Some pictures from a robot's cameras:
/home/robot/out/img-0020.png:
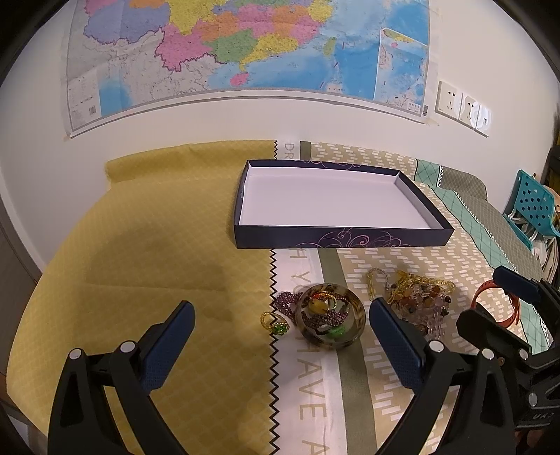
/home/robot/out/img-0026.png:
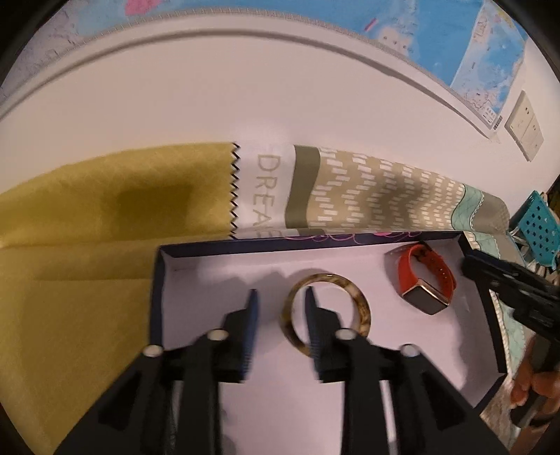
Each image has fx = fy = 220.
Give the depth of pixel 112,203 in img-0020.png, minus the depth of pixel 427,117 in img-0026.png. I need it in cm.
14.2 centimeters
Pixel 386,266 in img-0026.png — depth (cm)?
16.7 centimeters
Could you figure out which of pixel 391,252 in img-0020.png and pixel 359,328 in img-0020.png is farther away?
pixel 391,252 in img-0020.png
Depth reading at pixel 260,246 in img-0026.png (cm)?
13.3 centimeters
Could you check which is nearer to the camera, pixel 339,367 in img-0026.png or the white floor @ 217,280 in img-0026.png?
pixel 339,367 in img-0026.png
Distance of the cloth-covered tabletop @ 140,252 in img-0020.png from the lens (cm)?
21.8 centimeters
